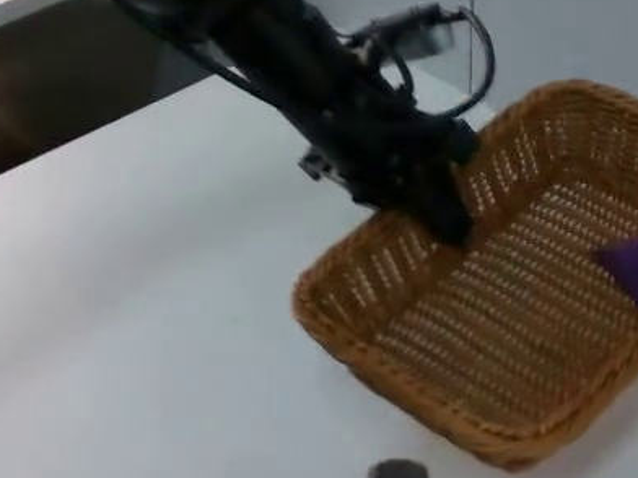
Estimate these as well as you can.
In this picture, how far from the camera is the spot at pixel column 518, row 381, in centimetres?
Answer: 68.2
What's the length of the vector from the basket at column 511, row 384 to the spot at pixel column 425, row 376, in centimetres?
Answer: 6.0
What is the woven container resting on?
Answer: The woven basket is resting on a white surface.
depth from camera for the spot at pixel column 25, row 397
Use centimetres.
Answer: 72.8
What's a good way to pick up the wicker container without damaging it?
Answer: Grip its rim gently
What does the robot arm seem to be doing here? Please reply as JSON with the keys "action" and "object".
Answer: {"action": "gripping or moving by the rim", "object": "brown woven basket"}
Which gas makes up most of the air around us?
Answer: Nitrogen
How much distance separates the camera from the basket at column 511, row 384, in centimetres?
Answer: 68.0
